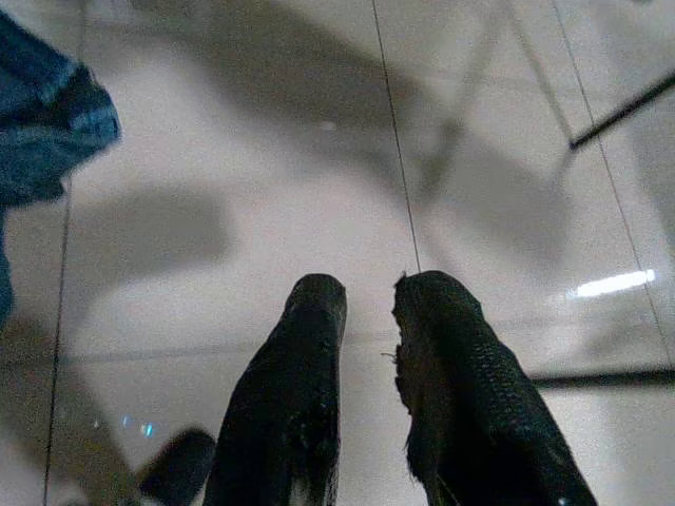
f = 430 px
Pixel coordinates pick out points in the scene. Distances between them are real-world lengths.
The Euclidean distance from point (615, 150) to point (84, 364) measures 1180 millimetres.
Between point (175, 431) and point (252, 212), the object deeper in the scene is point (252, 212).
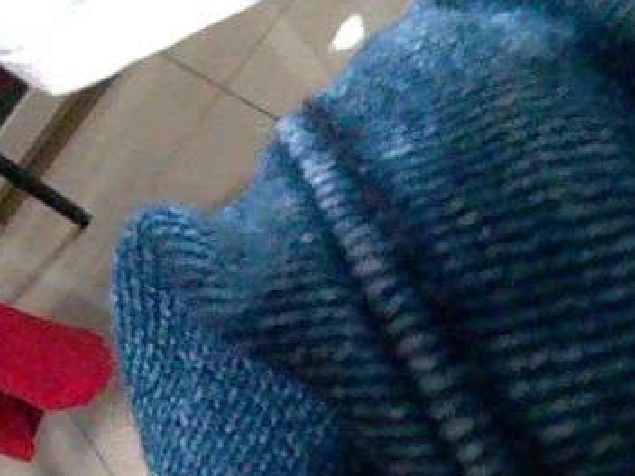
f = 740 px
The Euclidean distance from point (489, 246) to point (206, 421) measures 31 millimetres.
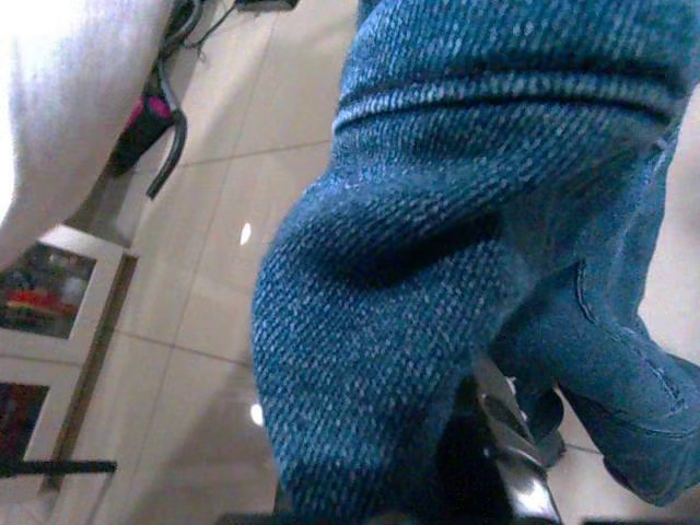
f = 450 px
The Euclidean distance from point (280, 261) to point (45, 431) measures 1444 millimetres.
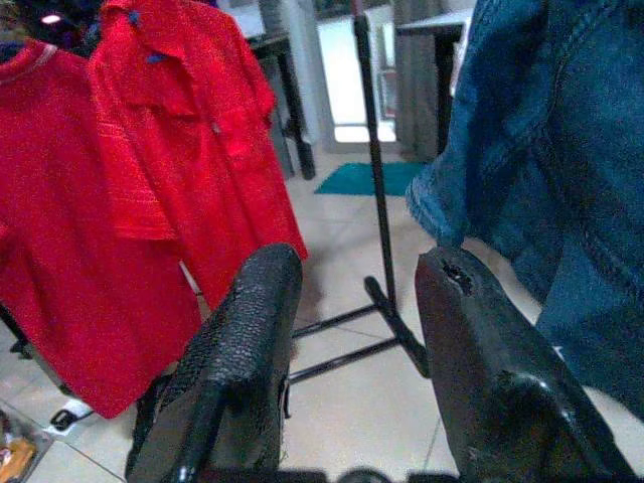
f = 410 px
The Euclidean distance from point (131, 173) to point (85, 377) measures 427 millimetres.
